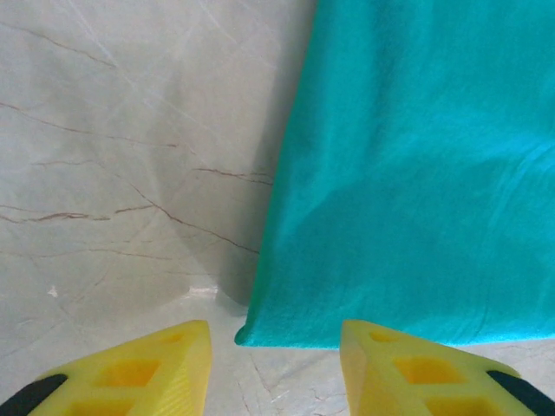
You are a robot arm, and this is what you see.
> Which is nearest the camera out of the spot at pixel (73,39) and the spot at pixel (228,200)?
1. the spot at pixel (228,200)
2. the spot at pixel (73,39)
2
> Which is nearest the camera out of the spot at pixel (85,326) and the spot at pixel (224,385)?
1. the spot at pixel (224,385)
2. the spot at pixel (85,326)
2
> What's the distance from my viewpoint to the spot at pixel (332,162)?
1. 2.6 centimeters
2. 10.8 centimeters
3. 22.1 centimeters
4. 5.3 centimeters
2
